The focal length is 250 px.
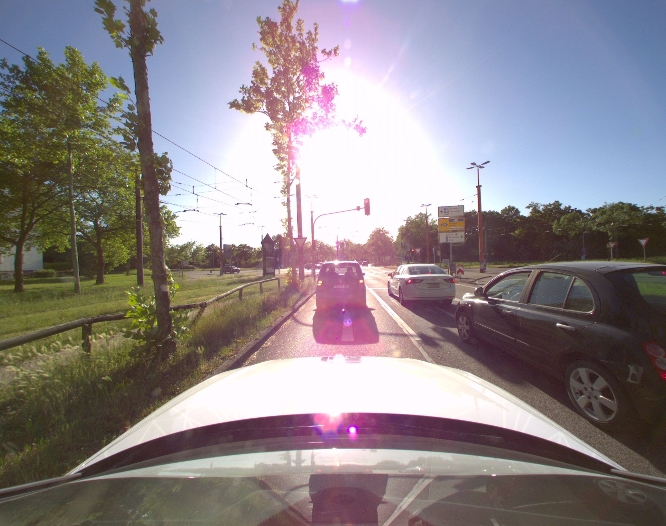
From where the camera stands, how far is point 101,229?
30623 millimetres

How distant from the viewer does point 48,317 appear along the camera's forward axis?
7154 mm

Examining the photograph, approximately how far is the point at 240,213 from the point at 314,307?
56.5ft

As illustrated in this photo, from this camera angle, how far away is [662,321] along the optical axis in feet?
6.80

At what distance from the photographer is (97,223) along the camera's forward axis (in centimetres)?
2703

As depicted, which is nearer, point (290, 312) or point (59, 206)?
point (290, 312)

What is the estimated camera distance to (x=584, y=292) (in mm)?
2615

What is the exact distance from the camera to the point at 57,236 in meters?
29.1

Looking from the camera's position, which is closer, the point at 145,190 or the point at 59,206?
the point at 145,190

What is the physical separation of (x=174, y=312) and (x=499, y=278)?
5.42 metres

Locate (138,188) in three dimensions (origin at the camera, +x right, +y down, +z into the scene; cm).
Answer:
(-300, -108, 376)

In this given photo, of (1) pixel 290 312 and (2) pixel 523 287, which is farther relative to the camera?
(1) pixel 290 312

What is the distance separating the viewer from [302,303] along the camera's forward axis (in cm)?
920

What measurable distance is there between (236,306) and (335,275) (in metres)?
4.31

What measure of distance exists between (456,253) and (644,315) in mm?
75196

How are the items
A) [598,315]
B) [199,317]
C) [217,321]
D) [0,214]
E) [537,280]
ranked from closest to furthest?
1. [598,315]
2. [537,280]
3. [199,317]
4. [217,321]
5. [0,214]

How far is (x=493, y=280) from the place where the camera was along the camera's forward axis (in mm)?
4056

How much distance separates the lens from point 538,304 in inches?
119

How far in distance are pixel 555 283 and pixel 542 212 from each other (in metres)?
75.8

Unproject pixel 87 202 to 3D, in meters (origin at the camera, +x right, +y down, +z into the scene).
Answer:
(-23.56, -5.46, 23.44)

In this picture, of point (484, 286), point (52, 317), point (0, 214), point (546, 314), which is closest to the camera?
point (546, 314)

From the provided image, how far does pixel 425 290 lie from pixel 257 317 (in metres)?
5.24

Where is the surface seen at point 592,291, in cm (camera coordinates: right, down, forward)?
(255, 30, 249)
